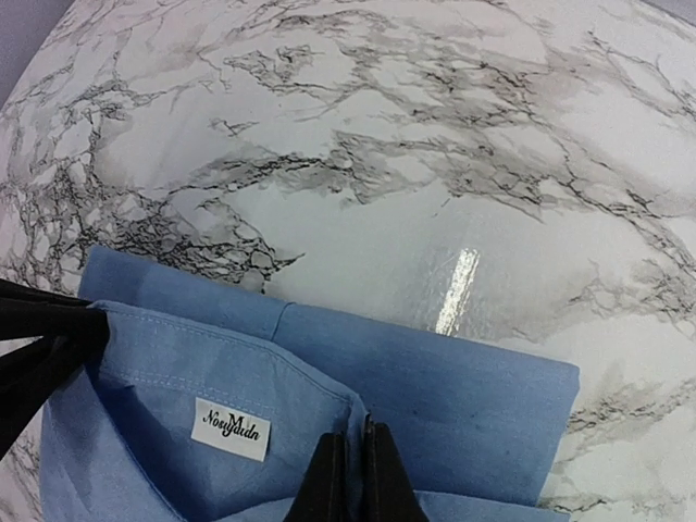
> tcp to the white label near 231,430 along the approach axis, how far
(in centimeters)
2.7 centimeters more.
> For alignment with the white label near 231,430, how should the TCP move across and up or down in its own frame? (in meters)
Go 0.042 meters to the left and 0.029 meters down.
